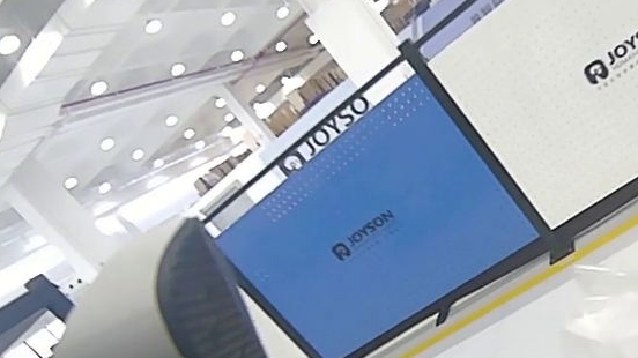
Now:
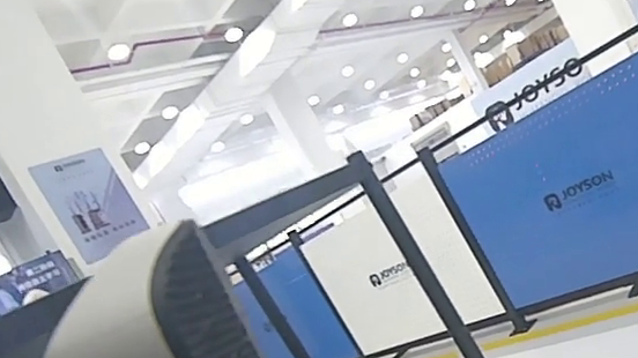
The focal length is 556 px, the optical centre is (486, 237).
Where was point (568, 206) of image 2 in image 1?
[357, 252]
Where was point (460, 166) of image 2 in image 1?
[247, 228]
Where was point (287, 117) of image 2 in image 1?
[40, 208]
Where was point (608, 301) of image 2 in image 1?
[418, 335]
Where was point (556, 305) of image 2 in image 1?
[370, 351]
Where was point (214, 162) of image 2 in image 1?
out of view
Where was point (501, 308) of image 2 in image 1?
out of view
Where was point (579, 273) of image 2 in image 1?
[389, 309]
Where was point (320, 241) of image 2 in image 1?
hidden
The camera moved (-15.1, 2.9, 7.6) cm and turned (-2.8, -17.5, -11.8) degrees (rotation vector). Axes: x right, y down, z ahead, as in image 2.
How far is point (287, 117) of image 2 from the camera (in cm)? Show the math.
Same point in image 1: (40, 208)
Lens distortion: too large to triangulate
Depth by eye ≈ 512.2 cm
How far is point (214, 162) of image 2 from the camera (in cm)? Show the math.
Same point in image 1: out of view, so can't triangulate
Depth by eye ≈ 518.5 cm
